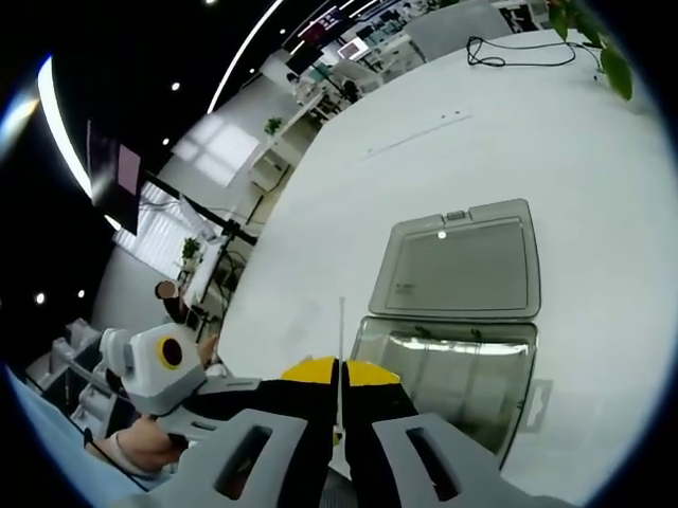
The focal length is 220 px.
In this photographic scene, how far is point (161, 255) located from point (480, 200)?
4.983 metres

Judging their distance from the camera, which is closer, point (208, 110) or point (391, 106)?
point (391, 106)

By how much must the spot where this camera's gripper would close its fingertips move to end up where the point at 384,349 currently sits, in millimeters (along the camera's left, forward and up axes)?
(-44, 102, -38)

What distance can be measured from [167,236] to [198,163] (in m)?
1.682

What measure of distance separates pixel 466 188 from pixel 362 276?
7.36 inches

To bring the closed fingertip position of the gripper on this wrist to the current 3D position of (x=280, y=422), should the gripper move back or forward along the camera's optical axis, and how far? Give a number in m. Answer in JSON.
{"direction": "back", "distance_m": 0.075}

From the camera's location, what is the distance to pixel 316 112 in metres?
3.217

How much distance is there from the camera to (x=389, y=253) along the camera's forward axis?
9.92 inches

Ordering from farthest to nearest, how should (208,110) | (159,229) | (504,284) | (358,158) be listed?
(208,110)
(159,229)
(358,158)
(504,284)

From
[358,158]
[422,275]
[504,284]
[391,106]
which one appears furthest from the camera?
[391,106]

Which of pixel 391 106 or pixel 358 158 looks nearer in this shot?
pixel 358 158

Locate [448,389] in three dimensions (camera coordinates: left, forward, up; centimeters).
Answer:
(-9.6, 15.7, -11.6)

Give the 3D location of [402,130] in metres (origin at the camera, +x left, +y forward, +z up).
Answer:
(-0.142, 0.439, 0.294)

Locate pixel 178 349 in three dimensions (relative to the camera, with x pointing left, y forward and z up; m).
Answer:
(0.132, 0.137, -0.074)

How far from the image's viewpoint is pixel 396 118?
19.49 inches

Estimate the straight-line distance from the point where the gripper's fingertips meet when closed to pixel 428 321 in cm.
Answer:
8.5

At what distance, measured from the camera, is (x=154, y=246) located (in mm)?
3382

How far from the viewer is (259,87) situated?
433.1 centimetres

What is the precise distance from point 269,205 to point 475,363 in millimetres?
4168

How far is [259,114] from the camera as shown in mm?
4445

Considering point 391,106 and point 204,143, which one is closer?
point 391,106

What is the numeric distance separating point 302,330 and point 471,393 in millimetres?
271

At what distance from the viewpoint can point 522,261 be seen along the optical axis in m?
0.141

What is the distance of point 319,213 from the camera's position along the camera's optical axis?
513mm

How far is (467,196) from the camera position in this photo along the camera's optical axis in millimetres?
242

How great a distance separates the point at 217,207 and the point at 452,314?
4.902m

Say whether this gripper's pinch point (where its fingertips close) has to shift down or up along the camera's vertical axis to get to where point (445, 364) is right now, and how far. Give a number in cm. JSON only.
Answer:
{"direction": "down", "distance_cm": 3.5}
